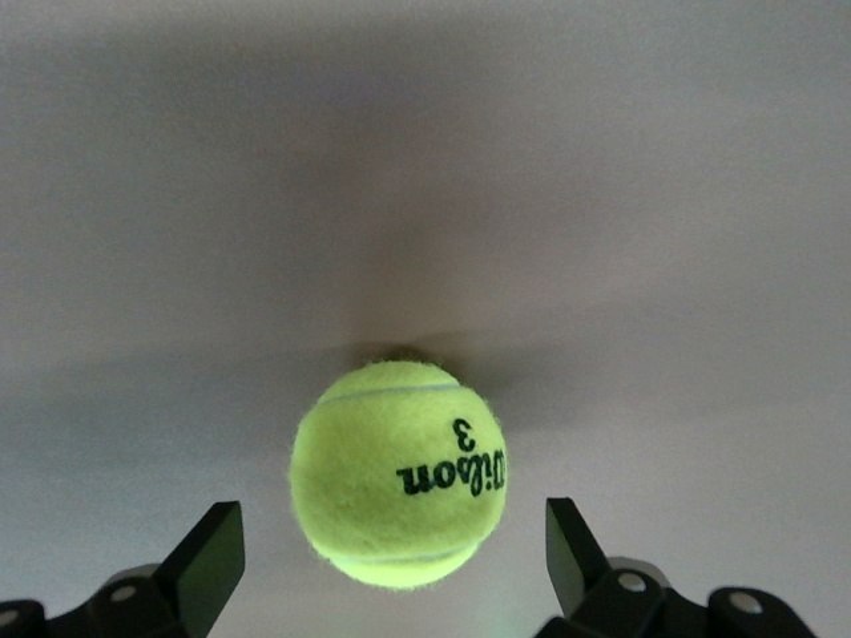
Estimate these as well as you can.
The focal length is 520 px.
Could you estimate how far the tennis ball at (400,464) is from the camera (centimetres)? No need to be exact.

13

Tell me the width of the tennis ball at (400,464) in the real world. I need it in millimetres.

60

